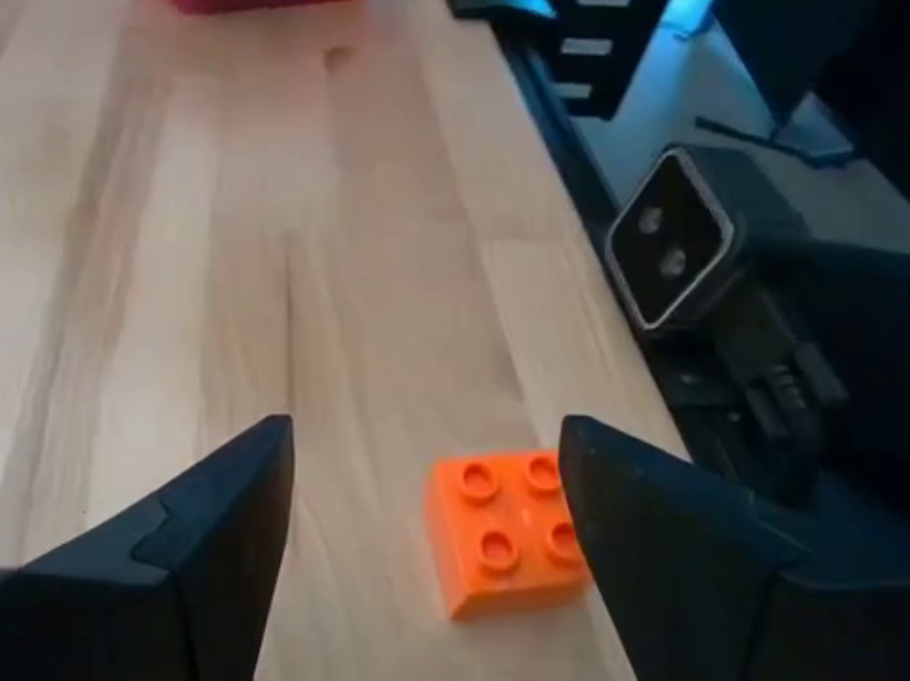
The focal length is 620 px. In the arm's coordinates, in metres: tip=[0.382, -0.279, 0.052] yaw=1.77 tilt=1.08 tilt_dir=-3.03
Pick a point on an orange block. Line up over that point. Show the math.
Orange block: pixel (502, 535)
Spot straight below the gripper: (374, 569)
Offset right in the picture ≈ 0.026 m
Offset up in the picture ≈ 0.001 m
Picture right, in the arm's axes = (cos(yaw), sin(yaw)) = (cos(1.77), sin(1.77)) = (-0.198, 0.980)
Picture up, in the arm's axes = (-sin(yaw), cos(yaw)) = (-0.980, -0.198)
Move = offset right × picture right + offset up × picture up = 0.026 × (-0.198, 0.980) + 0.001 × (-0.980, -0.198) = (-0.006, 0.025) m
Target = tip + move = (0.382, -0.279) + (-0.006, 0.025) = (0.376, -0.254) m
Length of the move = √((-0.006)² + 0.025²) = 0.026 m
Lined up already (within 0.02 m)? 0.026 ≥ 0.02, so no
